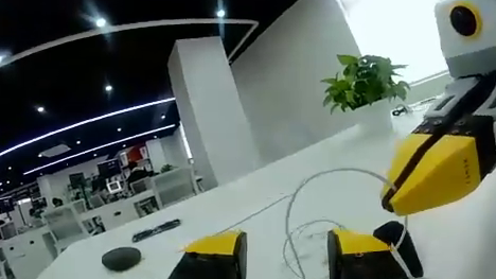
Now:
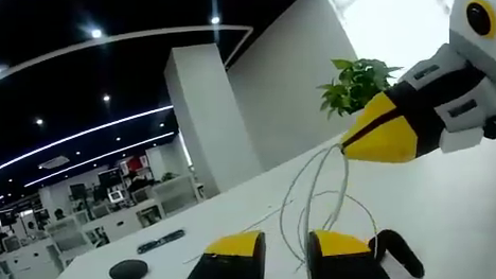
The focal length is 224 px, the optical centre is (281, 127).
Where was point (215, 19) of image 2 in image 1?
[221, 12]
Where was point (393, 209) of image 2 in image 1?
hidden
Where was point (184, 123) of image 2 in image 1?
[186, 116]
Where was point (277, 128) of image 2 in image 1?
[278, 124]
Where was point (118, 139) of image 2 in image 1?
[119, 130]
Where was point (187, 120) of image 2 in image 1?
[188, 112]
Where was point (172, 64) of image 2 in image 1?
[175, 56]
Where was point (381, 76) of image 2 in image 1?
[385, 73]
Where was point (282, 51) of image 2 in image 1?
[286, 46]
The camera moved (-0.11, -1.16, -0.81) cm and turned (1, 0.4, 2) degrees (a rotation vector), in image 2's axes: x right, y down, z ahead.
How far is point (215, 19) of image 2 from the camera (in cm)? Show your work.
Same point in image 1: (221, 12)
Lens distortion: too large to triangulate
Estimated depth ≈ 246.0 cm
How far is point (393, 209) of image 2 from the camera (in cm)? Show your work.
Same point in image 1: hidden, so can't triangulate
Estimated depth ≈ 24.5 cm
